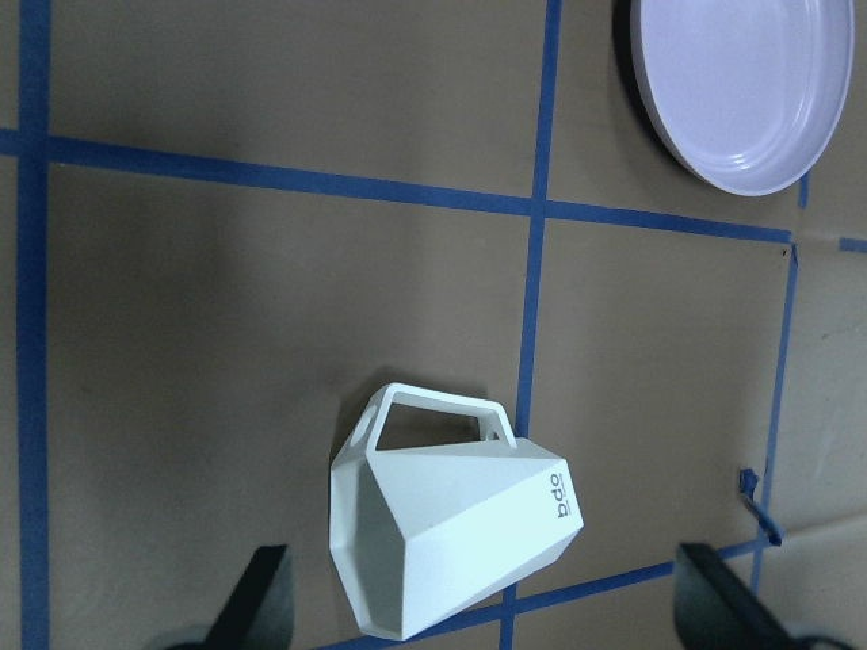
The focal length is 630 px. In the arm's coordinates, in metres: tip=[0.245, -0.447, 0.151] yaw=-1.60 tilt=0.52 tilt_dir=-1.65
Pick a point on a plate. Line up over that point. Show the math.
Plate: at (745, 77)
Going straight down, the gripper lands at: (300, 414)
Offset right in the image ≈ 0.313 m
Offset up in the image ≈ 0.186 m
Image right, in the arm's axes = (cos(yaw), sin(yaw)) = (cos(-1.60), sin(-1.60)) = (-0.029, -1.000)
Image up, in the arm's axes = (-sin(yaw), cos(yaw)) = (1.000, -0.029)
Move = offset right · image right + offset up · image up = 0.313 · (-0.029, -1.000) + 0.186 · (1.000, -0.029) = (0.177, -0.318) m
New position = tip + move = (0.245, -0.447) + (0.177, -0.318) = (0.422, -0.765) m
Distance to move = √(0.177² + (-0.318)²) = 0.364 m
Lined up already (within 0.02 m)? 0.364 ≥ 0.02, so no
